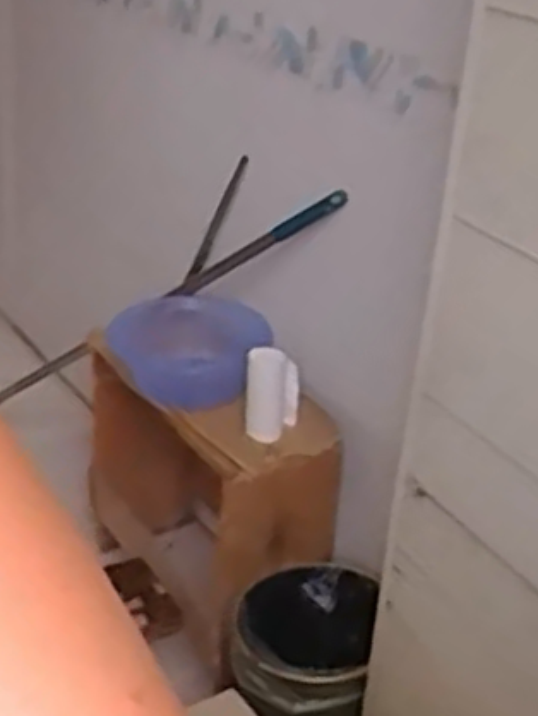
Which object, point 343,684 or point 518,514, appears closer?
point 518,514

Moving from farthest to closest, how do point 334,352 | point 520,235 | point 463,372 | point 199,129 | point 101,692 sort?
1. point 199,129
2. point 334,352
3. point 463,372
4. point 520,235
5. point 101,692

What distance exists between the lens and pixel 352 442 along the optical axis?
5.240 feet

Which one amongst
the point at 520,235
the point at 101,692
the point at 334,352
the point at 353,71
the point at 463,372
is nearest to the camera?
the point at 101,692

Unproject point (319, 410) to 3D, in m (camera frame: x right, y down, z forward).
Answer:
(0.073, 0.076, 1.577)

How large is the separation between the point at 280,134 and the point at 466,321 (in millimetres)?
595

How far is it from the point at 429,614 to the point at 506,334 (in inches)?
15.20

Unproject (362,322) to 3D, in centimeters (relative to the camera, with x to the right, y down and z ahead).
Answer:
(12.8, -4.9, 148.9)

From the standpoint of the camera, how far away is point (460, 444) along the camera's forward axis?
3.682 ft

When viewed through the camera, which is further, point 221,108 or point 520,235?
point 221,108

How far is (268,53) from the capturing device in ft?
5.001

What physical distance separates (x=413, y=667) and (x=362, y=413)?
0.385m

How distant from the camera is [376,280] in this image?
55.95 inches

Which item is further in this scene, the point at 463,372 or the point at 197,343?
the point at 197,343

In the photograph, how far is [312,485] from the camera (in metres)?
1.512

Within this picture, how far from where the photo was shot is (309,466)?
1.499 metres

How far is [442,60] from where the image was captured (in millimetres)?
1140

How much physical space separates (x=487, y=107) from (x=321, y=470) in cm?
62.0

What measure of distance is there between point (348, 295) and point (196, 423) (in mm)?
279

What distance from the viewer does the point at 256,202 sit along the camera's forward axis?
5.519 feet

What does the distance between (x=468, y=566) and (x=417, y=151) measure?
46.4 cm

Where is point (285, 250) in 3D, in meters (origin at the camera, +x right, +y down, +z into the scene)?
(0.024, -0.162, 1.622)

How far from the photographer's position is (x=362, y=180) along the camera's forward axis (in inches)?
54.42
